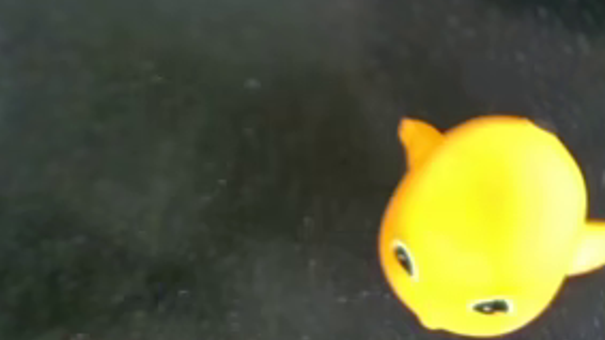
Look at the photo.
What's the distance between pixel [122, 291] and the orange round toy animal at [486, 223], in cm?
Somewhere around 21.8 centimeters.

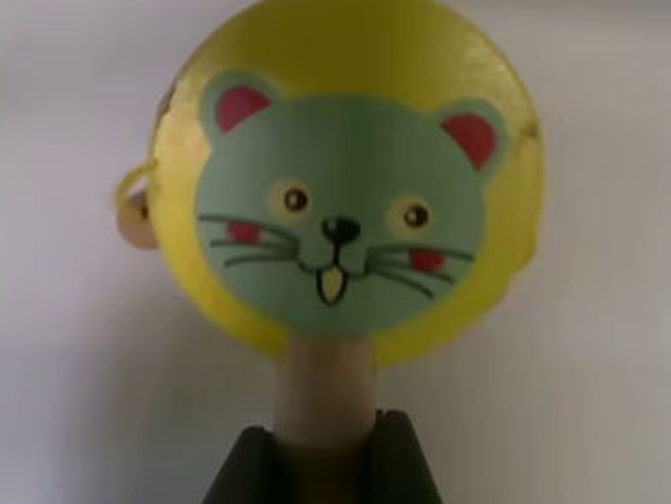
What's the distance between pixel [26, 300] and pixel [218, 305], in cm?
Somewhere around 5.8 centimeters.

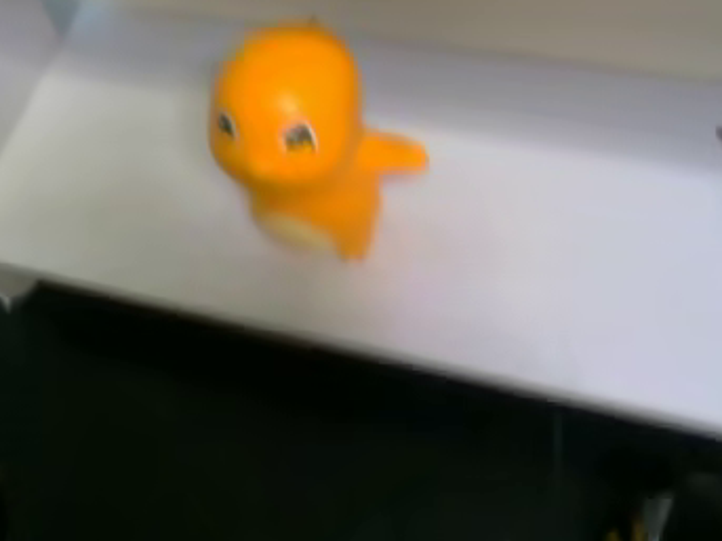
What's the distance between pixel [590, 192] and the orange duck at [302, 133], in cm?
Somewhere around 18.1 centimeters.

